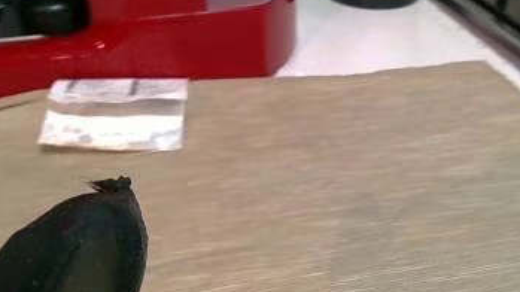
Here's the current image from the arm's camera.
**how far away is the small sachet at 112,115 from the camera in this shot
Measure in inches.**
12.8

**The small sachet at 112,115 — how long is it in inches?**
2.9

